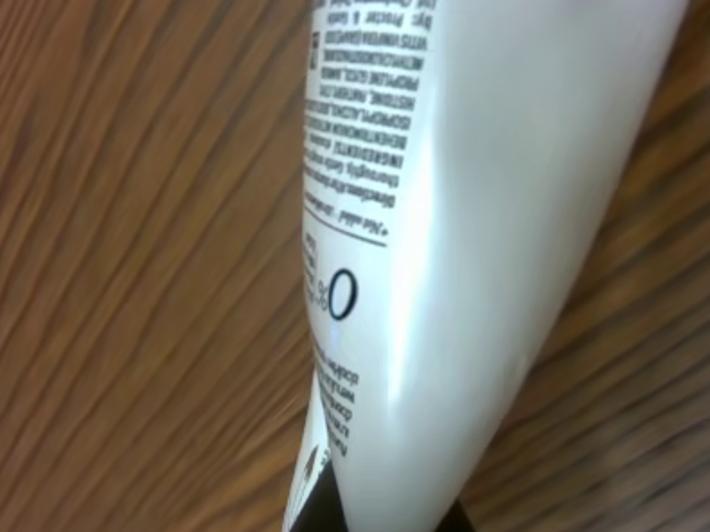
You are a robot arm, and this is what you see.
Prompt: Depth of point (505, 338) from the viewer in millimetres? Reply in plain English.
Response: 68 millimeters or so.

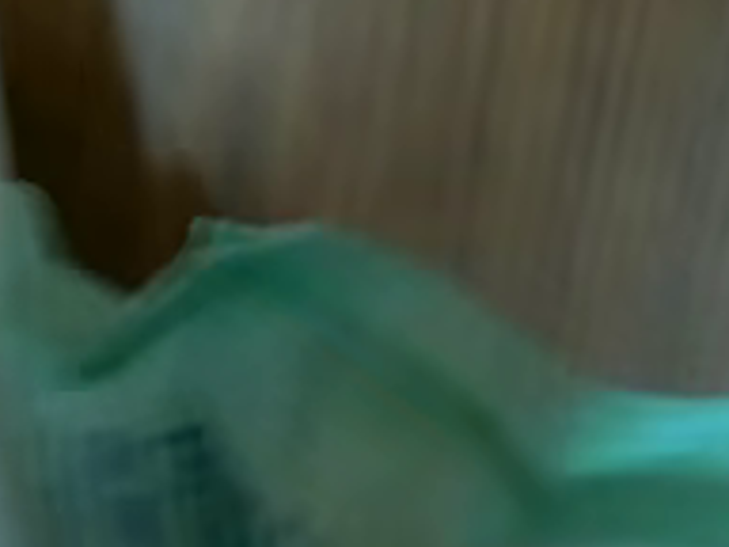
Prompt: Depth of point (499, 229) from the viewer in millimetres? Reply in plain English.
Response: 140 millimeters or so.

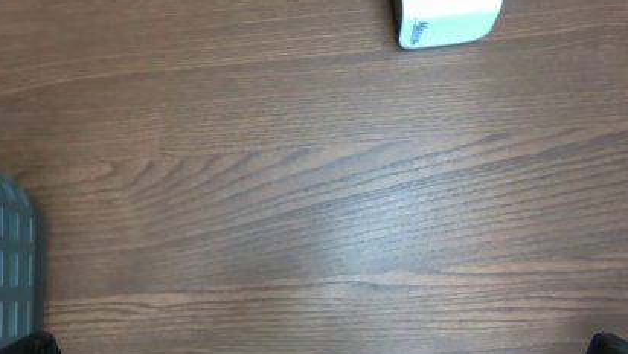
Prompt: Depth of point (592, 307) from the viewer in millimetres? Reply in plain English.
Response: 435 millimeters or so.

